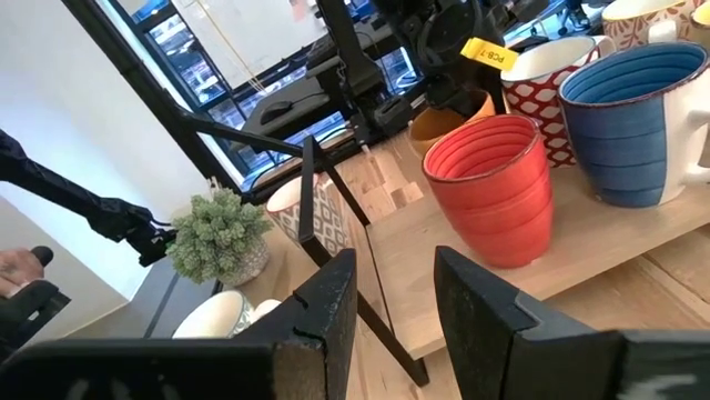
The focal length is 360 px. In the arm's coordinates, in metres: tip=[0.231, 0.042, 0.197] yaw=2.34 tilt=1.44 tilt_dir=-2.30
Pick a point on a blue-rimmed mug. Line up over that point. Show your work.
Blue-rimmed mug: at (625, 148)
Spot straight below the gripper: below the picture
Error right in the picture: about 0.142 m
Error up in the picture: about 0.147 m
Picture right, in the arm's axes = (cos(yaw), sin(yaw)) = (cos(2.34), sin(2.34)) = (-0.696, 0.718)
Picture up, in the arm's axes = (-sin(yaw), cos(yaw)) = (-0.718, -0.696)
Move = error right * picture right + error up * picture up = 0.142 * (-0.696, 0.718) + 0.147 * (-0.718, -0.696) = (-0.204, 0.000) m
Target = tip + move = (0.231, 0.042) + (-0.204, 0.000) = (0.027, 0.042) m
Distance to move = sqrt((-0.204)^2 + 0.000^2) = 0.204 m
Already lined up (within 0.02 m)? 0.204 >= 0.02, so no
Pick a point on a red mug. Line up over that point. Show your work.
Red mug: at (508, 201)
Spot straight below the gripper: below the picture
Error right in the picture: about 0.057 m
Error up in the picture: about 0.130 m
Picture right, in the arm's axes = (cos(yaw), sin(yaw)) = (cos(2.34), sin(2.34)) = (-0.696, 0.718)
Picture up, in the arm's axes = (-sin(yaw), cos(yaw)) = (-0.718, -0.696)
Move = error right * picture right + error up * picture up = 0.057 * (-0.696, 0.718) + 0.130 * (-0.718, -0.696) = (-0.133, -0.050) m
Target = tip + move = (0.231, 0.042) + (-0.133, -0.050) = (0.098, -0.008) m
Distance to move = sqrt((-0.133)^2 + (-0.050)^2) = 0.142 m
Already lined up (within 0.02 m)? 0.142 >= 0.02, so no
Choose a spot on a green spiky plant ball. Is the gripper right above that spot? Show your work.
Green spiky plant ball: at (223, 228)
Spot straight below the gripper: below the picture
Error right in the picture: about -0.280 m
Error up in the picture: about 0.335 m
Picture right, in the arm's axes = (cos(yaw), sin(yaw)) = (cos(2.34), sin(2.34)) = (-0.696, 0.718)
Picture up, in the arm's axes = (-sin(yaw), cos(yaw)) = (-0.718, -0.696)
Move = error right * picture right + error up * picture up = -0.280 * (-0.696, 0.718) + 0.335 * (-0.718, -0.696) = (-0.046, -0.434) m
Target = tip + move = (0.231, 0.042) + (-0.046, -0.434) = (0.185, -0.392) m
Distance to move = sqrt((-0.046)^2 + (-0.434)^2) = 0.436 m
Lined up (within 0.02 m)? 0.436 >= 0.02, so no
